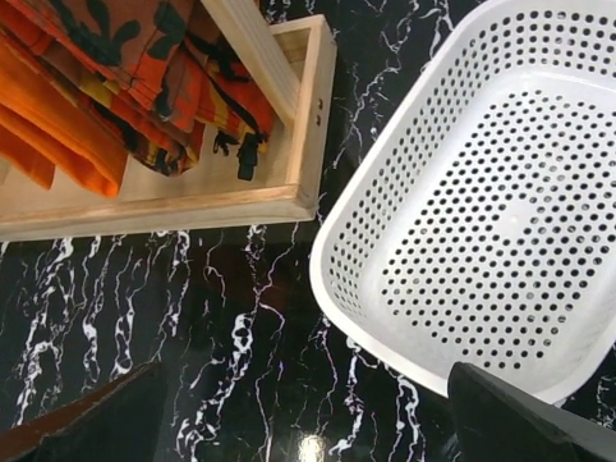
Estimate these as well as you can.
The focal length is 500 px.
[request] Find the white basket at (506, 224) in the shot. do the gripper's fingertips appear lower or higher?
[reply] lower
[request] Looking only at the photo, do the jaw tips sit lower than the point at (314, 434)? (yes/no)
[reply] no
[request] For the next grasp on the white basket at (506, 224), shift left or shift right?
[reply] right
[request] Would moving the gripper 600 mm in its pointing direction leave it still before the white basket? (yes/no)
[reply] no
